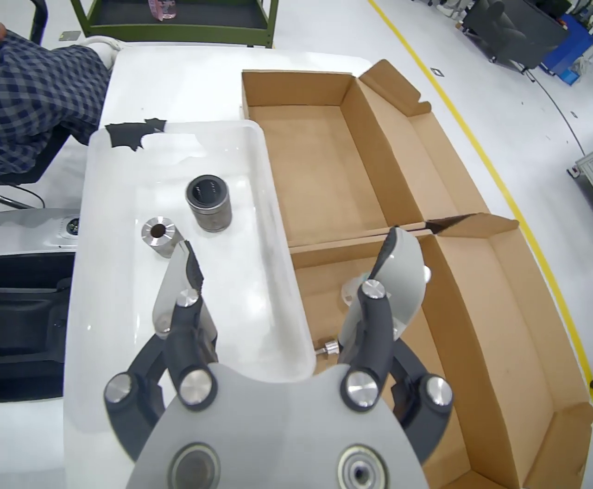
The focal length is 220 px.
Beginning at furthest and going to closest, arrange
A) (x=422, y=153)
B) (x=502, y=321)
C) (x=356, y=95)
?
(x=422, y=153) > (x=356, y=95) > (x=502, y=321)

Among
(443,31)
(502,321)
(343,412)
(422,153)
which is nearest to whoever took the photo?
(343,412)

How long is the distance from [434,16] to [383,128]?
339.7cm

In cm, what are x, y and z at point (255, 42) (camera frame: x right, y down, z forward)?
(-12.7, -73.5, 80.9)

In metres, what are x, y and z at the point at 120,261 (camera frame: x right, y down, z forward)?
(-0.214, 0.034, 0.277)

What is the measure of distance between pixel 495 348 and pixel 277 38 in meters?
2.06

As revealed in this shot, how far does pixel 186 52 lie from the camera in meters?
0.46

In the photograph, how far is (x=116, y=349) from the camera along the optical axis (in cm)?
24.3

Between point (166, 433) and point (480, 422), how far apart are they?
375 millimetres

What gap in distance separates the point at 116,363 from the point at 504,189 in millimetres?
1969

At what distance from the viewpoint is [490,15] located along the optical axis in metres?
1.94

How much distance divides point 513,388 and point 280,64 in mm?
692

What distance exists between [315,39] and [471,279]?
203.6 centimetres

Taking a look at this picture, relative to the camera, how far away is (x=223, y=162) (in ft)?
1.08

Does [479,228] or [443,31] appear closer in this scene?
[479,228]

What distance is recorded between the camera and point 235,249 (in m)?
0.31

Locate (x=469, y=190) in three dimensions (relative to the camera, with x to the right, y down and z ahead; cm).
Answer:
(36.9, -9.1, 42.9)

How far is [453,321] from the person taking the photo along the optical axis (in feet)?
0.89

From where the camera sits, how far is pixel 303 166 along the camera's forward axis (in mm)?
380

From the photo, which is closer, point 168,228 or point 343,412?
point 343,412

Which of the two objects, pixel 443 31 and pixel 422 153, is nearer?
pixel 422 153

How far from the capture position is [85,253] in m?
0.20

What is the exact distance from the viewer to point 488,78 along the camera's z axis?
190.3 cm
